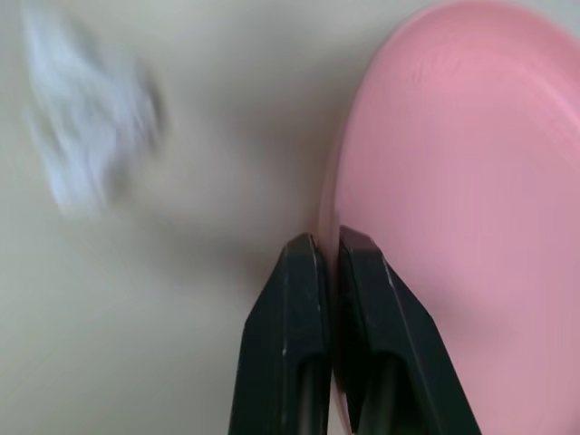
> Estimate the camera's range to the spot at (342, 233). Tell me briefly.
From where the picture was taken, the spot at (342, 233) is about 8.1 centimeters away.
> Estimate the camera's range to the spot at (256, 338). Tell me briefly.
From where the picture was taken, the spot at (256, 338) is about 6.1 centimeters away.
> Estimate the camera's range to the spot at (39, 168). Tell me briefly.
From where the picture was taken, the spot at (39, 168) is about 11.1 centimeters away.
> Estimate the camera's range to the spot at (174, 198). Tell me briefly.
From where the picture was taken, the spot at (174, 198) is about 12.1 centimeters away.
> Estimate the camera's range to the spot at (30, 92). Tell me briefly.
From where the picture was taken, the spot at (30, 92) is about 11.3 centimeters away.
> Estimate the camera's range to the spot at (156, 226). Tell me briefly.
From where the picture was taken, the spot at (156, 226) is about 11.9 centimeters away.
